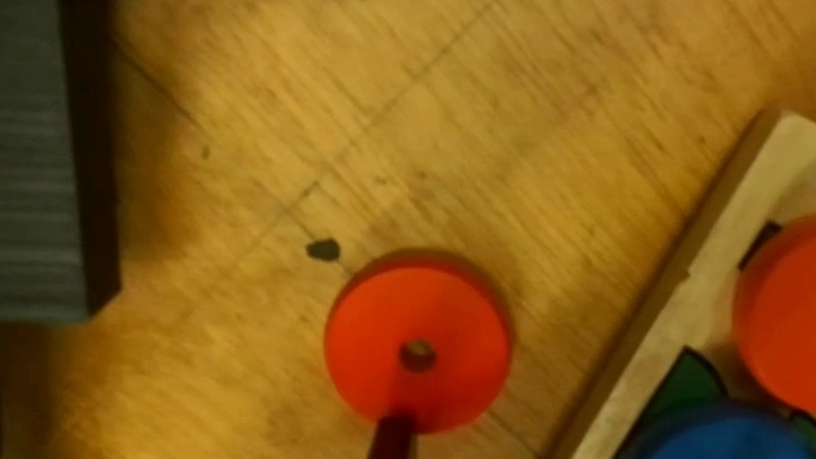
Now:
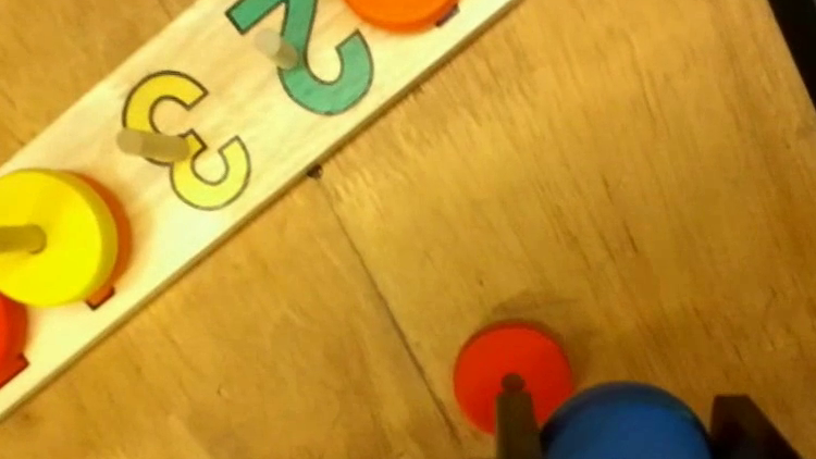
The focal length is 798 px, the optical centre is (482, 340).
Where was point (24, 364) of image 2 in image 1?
out of view
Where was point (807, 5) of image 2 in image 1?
out of view
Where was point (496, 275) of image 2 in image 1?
out of view
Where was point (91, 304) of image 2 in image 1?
out of view
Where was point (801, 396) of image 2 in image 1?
out of view
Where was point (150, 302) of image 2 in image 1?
out of view
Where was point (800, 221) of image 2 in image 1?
out of view
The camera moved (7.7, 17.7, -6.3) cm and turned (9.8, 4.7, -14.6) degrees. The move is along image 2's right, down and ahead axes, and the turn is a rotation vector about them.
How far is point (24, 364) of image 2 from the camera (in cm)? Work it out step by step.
Match in image 1: out of view, so can't triangulate
Depth ≈ 23.9 cm
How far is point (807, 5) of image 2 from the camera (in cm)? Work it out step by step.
Match in image 1: out of view, so can't triangulate
Depth ≈ 31.4 cm
